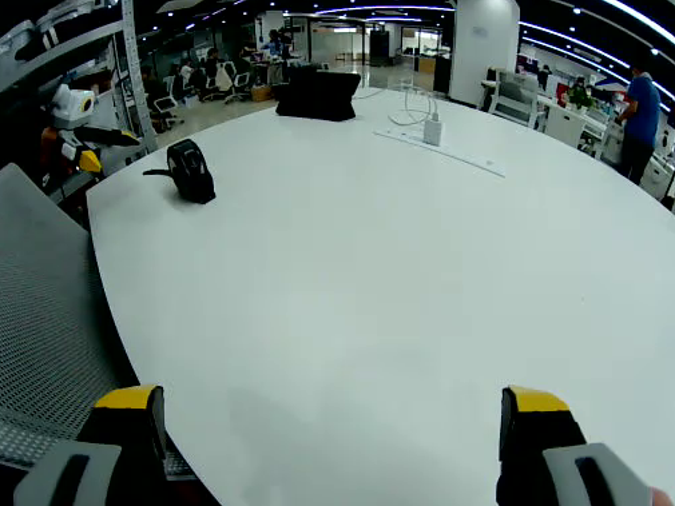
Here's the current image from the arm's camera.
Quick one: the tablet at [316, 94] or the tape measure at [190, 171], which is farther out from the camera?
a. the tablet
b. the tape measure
a
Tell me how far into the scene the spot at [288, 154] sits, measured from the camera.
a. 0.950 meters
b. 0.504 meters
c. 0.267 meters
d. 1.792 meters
b
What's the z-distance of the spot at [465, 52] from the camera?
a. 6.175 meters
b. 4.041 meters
b
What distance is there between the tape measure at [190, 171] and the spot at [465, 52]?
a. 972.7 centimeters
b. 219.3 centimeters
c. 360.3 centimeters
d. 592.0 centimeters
d
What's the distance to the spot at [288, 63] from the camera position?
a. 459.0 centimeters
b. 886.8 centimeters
a
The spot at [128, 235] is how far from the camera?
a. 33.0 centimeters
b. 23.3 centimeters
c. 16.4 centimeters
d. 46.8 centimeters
a
